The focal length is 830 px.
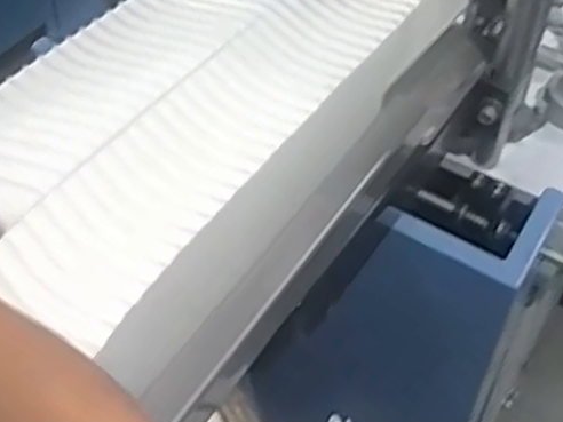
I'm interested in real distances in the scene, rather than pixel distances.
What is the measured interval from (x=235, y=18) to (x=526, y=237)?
374mm

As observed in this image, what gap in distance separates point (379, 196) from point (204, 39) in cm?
20.6

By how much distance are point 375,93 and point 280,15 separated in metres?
0.111

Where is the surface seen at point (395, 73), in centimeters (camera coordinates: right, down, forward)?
(10.7, -12.9, 77.2)

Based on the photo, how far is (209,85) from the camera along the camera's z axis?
0.678 meters

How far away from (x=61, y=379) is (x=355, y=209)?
0.354 metres

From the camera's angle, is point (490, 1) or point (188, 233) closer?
point (188, 233)

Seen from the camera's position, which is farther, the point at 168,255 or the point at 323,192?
the point at 323,192

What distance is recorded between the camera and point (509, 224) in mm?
925

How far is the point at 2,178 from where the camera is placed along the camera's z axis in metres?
0.603

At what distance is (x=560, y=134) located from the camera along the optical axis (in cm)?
99.7

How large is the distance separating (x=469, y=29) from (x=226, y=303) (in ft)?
1.539

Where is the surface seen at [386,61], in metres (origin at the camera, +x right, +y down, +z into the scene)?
(0.093, -0.133, 0.729)

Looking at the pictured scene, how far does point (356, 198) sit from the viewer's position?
693mm

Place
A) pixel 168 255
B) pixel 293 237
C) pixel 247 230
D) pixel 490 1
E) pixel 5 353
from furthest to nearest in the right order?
1. pixel 490 1
2. pixel 293 237
3. pixel 247 230
4. pixel 168 255
5. pixel 5 353

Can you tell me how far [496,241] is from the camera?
0.923 m

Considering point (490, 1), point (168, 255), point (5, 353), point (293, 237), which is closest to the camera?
point (5, 353)

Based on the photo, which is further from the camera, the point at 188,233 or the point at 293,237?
the point at 293,237

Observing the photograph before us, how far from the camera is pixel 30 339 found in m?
0.410

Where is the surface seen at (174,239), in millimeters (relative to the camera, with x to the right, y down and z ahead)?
(-72, 19, 563)

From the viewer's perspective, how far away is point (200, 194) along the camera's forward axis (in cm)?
58.7

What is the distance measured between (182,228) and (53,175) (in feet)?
0.356

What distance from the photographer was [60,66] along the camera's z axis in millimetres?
688
